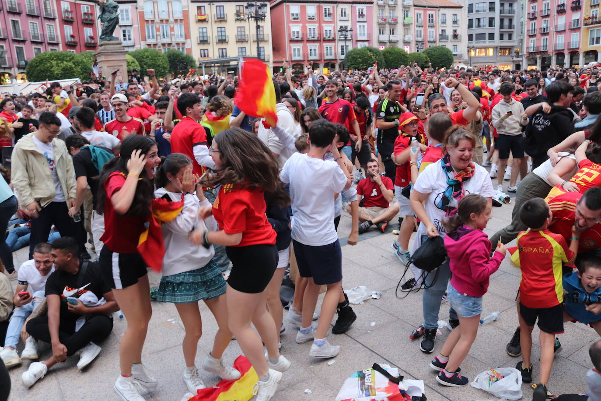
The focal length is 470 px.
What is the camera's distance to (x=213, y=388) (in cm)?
316

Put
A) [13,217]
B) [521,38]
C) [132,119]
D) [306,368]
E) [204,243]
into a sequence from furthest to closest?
[521,38], [13,217], [132,119], [306,368], [204,243]

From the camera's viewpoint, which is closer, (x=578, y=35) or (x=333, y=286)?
(x=333, y=286)

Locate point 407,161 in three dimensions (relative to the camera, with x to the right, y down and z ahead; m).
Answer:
(1.23, -0.45, 5.42)

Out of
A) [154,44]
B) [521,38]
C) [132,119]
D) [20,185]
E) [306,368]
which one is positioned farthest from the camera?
[521,38]

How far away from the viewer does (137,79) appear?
19.1 m

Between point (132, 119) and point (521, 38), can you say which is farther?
point (521, 38)

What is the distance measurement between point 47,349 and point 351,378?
2648mm

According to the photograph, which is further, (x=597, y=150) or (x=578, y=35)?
(x=578, y=35)

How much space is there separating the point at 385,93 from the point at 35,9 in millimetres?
47718

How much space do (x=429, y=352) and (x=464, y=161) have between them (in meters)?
1.48

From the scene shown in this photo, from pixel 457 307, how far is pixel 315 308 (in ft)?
4.96

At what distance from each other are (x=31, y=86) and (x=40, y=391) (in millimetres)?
26449

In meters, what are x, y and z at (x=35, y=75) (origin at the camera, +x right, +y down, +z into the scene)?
(-17.80, -8.41, 31.59)

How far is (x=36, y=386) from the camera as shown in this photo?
3502mm

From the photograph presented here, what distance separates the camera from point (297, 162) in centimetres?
345

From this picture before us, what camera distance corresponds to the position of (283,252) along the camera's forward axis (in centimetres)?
367

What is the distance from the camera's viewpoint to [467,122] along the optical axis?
5.90 metres

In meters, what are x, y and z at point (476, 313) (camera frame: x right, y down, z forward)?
(1.17, 0.75, 3.12)

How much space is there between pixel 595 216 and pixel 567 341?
4.07 feet

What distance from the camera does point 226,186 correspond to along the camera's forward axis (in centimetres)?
274

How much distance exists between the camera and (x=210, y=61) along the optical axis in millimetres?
49531

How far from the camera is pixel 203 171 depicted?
5301mm
